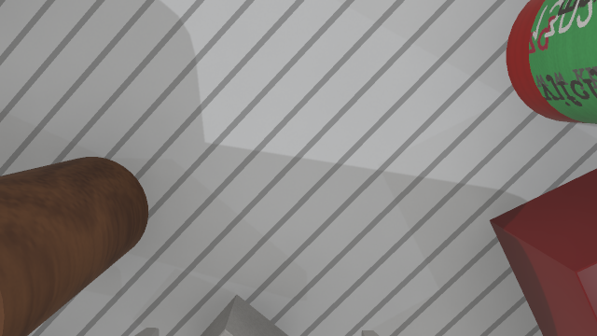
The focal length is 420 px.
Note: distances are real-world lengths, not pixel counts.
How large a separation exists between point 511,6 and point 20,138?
180 mm

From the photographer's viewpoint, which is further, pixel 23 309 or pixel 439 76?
pixel 439 76

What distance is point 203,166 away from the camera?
0.508 ft

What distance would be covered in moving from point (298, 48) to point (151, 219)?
0.271 feet

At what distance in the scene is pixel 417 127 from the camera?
15.2cm

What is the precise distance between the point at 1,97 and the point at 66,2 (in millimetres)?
42

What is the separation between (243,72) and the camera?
0.492 feet

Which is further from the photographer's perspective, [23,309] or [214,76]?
[214,76]

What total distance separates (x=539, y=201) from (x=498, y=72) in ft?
0.158

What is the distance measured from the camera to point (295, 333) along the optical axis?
0.164 m

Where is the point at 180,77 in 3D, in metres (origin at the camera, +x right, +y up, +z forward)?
(-0.042, 0.032, 0.150)

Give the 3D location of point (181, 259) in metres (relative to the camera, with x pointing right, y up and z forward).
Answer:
(-0.044, -0.034, 0.160)

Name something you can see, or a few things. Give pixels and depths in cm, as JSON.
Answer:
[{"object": "cylinder", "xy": [62, 234], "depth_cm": 10.3}]

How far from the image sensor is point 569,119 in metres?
0.141

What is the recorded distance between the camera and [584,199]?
138 mm

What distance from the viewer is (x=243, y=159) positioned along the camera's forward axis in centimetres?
15.4

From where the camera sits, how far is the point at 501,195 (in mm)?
156
